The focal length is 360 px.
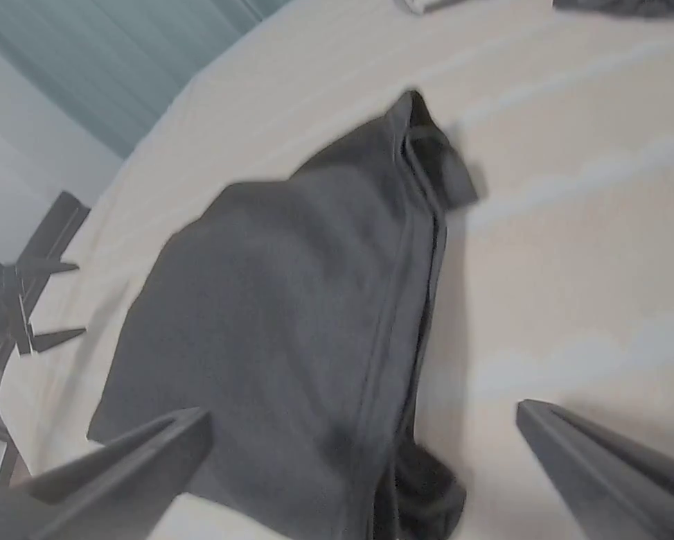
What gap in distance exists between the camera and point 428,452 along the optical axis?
4.62 inches

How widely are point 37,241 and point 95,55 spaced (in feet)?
3.85

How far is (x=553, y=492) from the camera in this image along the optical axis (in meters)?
0.09

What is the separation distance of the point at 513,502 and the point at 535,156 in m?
0.15

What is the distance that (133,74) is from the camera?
1.63m

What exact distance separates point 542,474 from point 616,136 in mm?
142

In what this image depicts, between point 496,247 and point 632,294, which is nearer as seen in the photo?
point 632,294

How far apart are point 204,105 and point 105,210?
417 mm

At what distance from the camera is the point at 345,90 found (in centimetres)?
32.3

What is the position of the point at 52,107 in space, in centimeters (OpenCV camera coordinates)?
(-194.0, -104.0, 187.9)

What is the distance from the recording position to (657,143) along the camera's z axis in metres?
0.11

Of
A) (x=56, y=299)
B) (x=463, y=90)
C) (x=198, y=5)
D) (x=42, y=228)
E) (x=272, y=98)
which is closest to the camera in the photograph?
(x=463, y=90)

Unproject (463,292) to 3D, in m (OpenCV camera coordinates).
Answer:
(0.053, 0.010, 0.146)

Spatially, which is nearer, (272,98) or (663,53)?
(663,53)

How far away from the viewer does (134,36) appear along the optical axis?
1440 mm

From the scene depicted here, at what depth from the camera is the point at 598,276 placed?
11.1 cm

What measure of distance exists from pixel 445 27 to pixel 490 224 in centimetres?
23.4

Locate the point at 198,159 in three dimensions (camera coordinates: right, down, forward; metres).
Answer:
(-0.221, -0.172, 0.530)

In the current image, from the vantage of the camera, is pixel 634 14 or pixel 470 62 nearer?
pixel 634 14

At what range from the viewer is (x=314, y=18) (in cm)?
63.5

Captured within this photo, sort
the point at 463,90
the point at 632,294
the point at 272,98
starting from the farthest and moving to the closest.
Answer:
1. the point at 272,98
2. the point at 463,90
3. the point at 632,294

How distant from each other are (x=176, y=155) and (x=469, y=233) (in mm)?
660

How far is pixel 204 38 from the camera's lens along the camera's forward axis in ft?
4.80
